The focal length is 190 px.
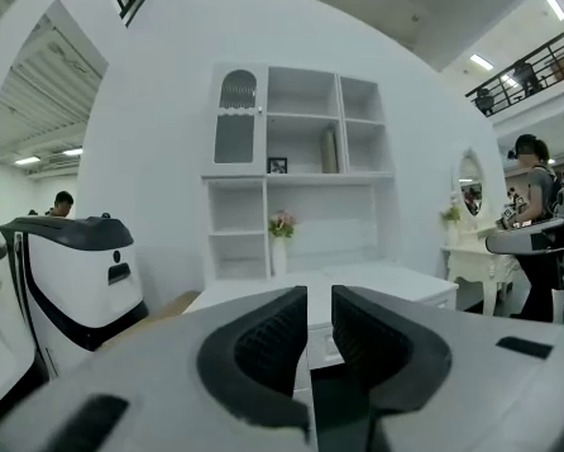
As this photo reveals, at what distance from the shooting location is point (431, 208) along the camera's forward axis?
1177 millimetres

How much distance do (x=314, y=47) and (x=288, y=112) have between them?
2.189ft

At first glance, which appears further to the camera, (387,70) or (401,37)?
(401,37)

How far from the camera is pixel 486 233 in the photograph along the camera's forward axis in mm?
1094

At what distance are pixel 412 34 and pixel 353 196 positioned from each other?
6.041 metres

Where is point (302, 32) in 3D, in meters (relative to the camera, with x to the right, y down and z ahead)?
(0.102, -1.551, 1.072)

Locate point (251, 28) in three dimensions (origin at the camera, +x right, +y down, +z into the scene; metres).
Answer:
(-0.322, -1.519, 1.044)

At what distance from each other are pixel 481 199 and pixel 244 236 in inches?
84.24

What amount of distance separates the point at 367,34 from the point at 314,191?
64.60 inches

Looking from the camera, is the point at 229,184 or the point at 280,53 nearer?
the point at 229,184

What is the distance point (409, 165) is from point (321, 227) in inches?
31.98

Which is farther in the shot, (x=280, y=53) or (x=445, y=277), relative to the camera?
(x=445, y=277)

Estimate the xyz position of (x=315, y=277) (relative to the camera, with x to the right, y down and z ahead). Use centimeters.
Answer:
(16.4, 26.6, 95.8)

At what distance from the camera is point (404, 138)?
1141 millimetres

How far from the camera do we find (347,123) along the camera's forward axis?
35.82 inches

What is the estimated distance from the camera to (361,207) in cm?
114.5

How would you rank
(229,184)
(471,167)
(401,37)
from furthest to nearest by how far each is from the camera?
(401,37) > (471,167) > (229,184)

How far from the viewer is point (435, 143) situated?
1.169 meters

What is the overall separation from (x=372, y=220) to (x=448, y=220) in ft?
2.283

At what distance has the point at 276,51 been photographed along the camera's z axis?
1063 mm

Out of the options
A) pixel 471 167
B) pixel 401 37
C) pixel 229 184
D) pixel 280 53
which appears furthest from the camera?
pixel 401 37

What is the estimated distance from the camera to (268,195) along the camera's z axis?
110.7 centimetres

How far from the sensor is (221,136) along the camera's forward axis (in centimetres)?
83.8
